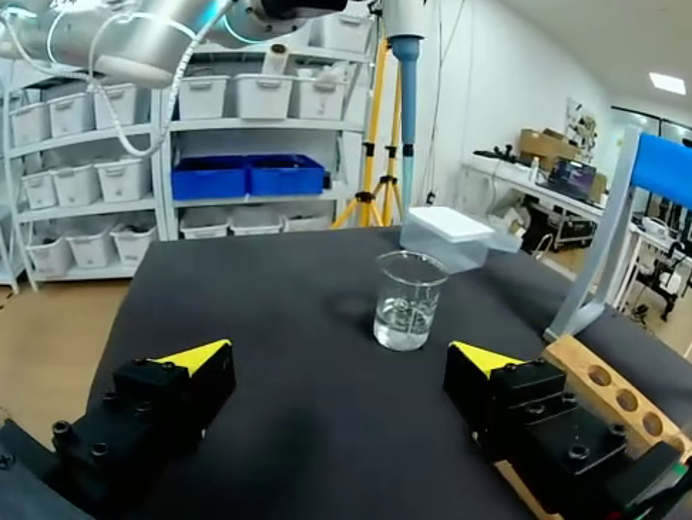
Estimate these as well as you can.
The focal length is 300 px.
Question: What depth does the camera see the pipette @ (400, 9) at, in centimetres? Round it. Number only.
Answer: 15

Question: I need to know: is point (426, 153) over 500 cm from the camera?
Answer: nope

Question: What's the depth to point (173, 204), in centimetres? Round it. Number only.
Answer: 142

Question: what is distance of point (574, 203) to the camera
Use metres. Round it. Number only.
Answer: 1.40

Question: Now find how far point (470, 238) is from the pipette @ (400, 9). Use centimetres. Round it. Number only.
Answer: 34

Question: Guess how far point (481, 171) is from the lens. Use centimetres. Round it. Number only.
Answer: 211

